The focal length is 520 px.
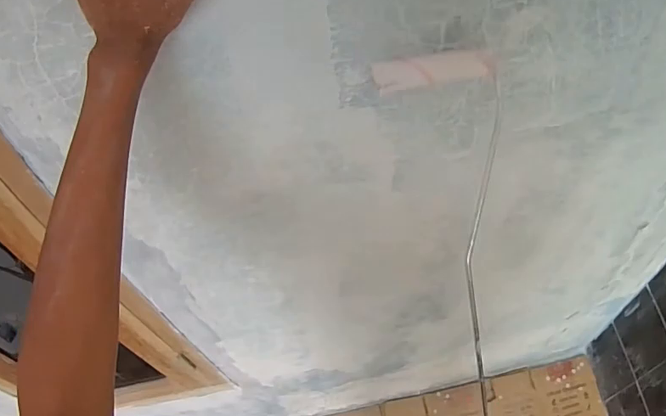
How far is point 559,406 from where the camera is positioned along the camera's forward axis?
1469 millimetres

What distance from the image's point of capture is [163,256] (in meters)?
0.658

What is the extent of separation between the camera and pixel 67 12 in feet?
1.131

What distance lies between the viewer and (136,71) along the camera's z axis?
1.146 feet

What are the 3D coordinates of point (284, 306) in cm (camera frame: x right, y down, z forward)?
(-8.0, 16.0, 84.5)

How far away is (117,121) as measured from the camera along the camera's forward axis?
332 millimetres

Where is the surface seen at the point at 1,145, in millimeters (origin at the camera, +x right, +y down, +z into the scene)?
(-328, -70, 439)

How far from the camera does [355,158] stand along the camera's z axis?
1.885 ft

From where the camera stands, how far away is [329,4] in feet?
1.318

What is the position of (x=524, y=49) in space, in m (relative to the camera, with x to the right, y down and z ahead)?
(0.184, -0.161, 0.474)

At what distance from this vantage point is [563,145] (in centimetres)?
61.6

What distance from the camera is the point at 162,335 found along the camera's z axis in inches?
34.19
